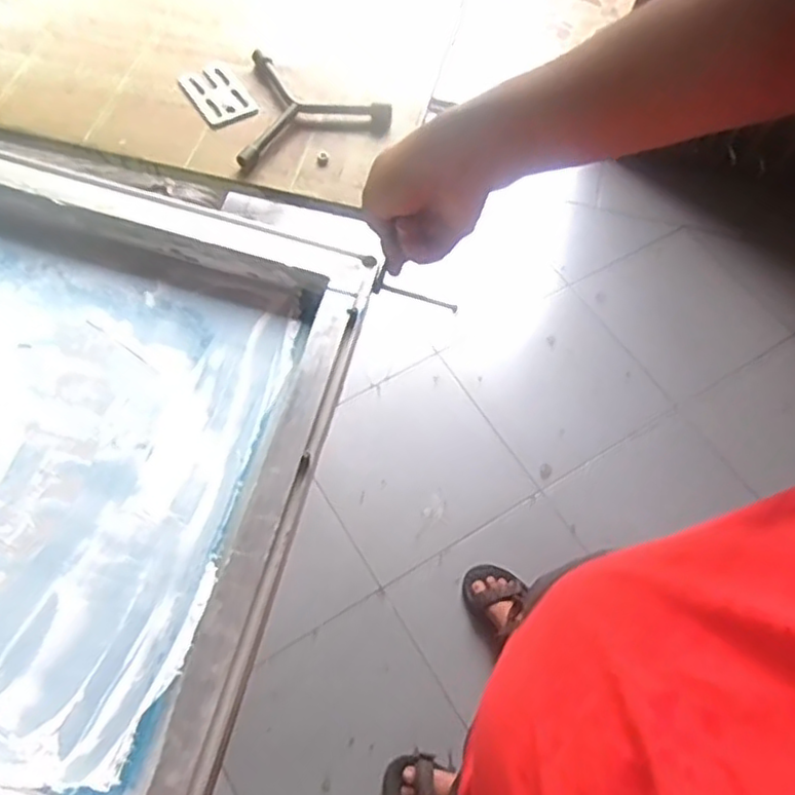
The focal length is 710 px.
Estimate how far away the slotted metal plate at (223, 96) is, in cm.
70.4
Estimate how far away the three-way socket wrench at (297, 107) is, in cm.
70.0
